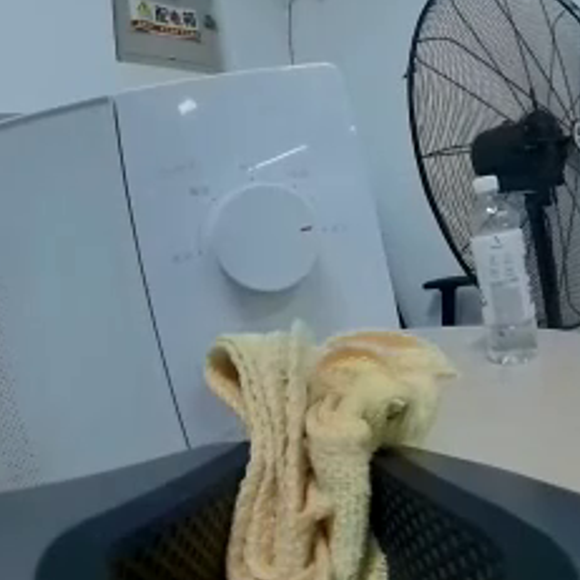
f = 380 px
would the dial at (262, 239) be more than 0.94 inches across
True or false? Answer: true
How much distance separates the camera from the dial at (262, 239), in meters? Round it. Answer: 0.13 meters
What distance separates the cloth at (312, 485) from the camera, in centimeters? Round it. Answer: 8 centimeters
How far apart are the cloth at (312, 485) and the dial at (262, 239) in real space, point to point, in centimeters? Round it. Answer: 8 centimeters
